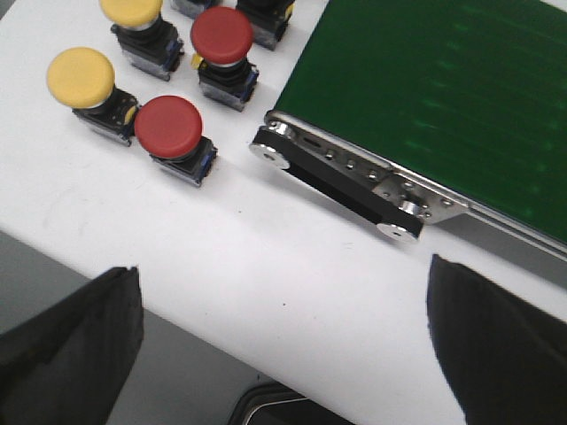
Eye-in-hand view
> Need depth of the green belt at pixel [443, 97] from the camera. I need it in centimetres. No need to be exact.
27 centimetres.
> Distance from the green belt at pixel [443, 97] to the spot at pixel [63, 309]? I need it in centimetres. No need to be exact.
24 centimetres.
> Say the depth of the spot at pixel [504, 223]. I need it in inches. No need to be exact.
10 inches.
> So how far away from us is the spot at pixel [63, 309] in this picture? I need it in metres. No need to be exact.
0.08 metres.
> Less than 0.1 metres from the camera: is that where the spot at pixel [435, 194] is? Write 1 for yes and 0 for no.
0
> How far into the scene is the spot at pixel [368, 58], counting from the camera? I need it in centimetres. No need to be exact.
27 centimetres.
